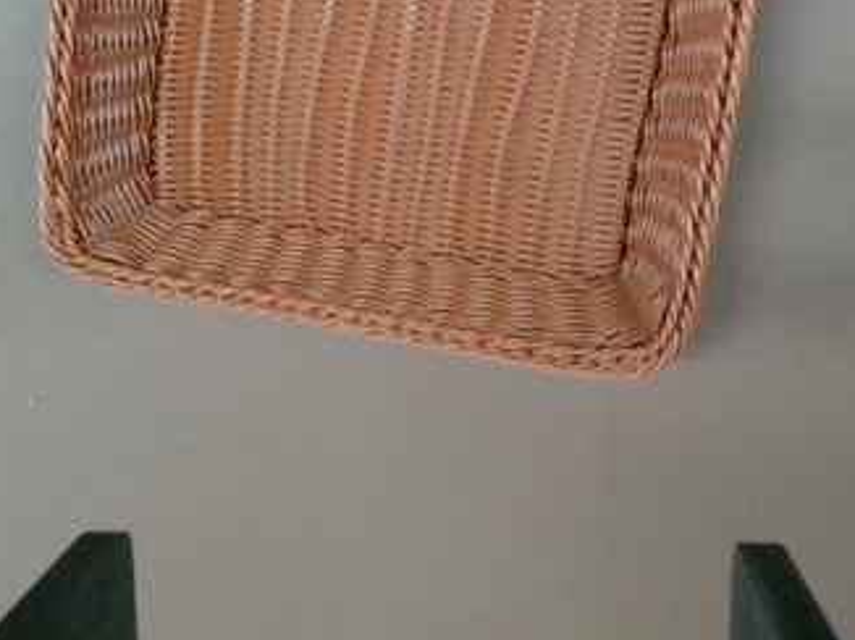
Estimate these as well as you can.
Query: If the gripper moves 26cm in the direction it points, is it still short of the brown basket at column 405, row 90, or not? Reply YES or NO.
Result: YES.
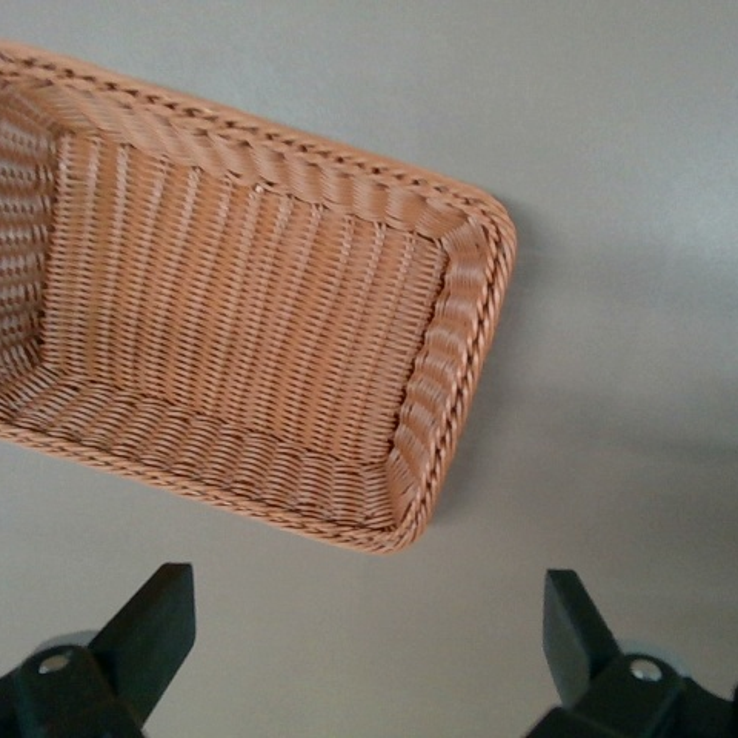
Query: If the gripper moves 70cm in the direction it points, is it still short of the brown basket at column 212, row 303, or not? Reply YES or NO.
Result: NO.
